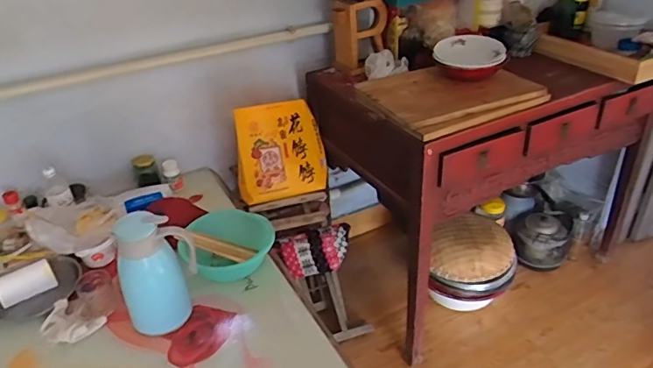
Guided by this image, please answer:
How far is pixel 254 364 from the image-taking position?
115.3 centimetres

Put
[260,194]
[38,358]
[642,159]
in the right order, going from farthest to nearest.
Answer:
[642,159] > [260,194] > [38,358]

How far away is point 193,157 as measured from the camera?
74.63 inches

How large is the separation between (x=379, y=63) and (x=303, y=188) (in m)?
0.493

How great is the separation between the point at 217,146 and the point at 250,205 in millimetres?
303

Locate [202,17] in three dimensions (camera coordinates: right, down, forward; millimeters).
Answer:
(-408, -547, 1686)

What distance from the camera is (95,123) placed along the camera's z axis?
171.0 cm

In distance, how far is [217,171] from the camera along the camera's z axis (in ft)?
6.442

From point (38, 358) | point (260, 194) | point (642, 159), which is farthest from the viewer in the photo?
point (642, 159)

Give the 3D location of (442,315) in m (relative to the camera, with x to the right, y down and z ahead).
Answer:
(0.433, 0.492, 1.911)

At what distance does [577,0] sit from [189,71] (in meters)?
1.484

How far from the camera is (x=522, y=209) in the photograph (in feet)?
7.333

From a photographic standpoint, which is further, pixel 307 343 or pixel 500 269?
pixel 500 269

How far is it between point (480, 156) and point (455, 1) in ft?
2.403

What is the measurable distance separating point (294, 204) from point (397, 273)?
0.673 meters

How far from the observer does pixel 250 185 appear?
1720 mm

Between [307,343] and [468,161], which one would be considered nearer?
[307,343]

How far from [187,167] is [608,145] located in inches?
58.86

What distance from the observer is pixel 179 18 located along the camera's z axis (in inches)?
65.51

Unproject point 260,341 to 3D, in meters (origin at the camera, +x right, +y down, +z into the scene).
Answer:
(-0.155, 0.369, 1.203)

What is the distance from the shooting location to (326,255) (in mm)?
1855

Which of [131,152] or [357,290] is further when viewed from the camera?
[357,290]

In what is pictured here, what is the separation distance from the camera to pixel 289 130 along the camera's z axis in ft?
5.706
